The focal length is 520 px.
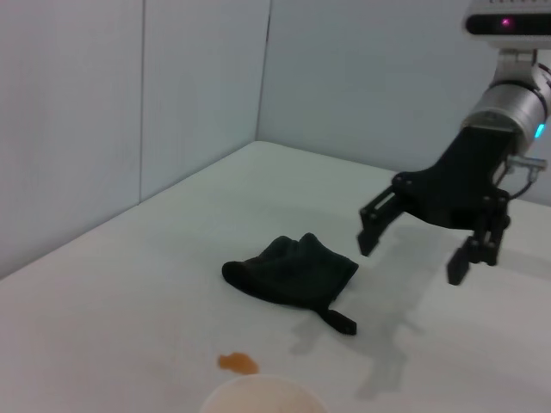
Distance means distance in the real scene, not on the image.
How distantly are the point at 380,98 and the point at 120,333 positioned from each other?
24.93 inches

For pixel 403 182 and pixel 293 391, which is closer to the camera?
pixel 293 391

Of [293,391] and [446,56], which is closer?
[293,391]

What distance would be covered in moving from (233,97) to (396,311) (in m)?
0.483

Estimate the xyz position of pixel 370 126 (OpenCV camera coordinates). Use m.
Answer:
(0.179, -0.147, 0.936)

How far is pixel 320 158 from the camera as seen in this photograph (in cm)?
95.7

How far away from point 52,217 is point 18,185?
0.063 metres

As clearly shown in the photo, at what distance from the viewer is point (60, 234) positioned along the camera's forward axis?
0.567 metres

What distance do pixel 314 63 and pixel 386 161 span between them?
0.218 meters

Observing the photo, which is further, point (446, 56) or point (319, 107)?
point (319, 107)

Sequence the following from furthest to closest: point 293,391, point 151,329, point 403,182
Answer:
point 151,329 > point 403,182 > point 293,391

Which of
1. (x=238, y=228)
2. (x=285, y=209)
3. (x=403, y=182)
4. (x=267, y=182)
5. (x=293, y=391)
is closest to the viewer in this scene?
(x=293, y=391)

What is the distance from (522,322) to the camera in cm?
54.9

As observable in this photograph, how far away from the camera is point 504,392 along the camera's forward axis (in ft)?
1.466

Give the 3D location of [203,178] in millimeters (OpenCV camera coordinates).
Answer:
(-101, -47, 796)

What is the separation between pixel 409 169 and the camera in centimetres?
94.3

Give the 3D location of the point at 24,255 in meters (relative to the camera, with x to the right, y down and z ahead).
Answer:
(-0.245, 0.046, 0.529)

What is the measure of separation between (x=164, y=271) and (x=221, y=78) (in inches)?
14.74

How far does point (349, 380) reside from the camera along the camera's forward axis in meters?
0.435

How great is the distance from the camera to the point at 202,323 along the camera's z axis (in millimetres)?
480

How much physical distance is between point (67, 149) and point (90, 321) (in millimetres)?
184

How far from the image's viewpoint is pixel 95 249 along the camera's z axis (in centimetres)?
57.2

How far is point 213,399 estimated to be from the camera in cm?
28.9
